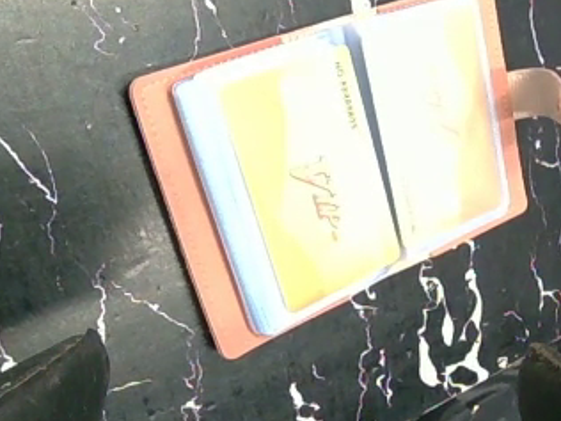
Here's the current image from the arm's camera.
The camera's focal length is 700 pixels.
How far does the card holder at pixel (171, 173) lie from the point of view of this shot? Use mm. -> 237
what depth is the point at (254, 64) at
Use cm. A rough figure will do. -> 24
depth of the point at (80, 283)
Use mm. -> 234
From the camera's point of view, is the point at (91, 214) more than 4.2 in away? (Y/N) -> Y
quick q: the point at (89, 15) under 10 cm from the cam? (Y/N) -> N
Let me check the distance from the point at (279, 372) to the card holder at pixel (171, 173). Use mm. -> 92
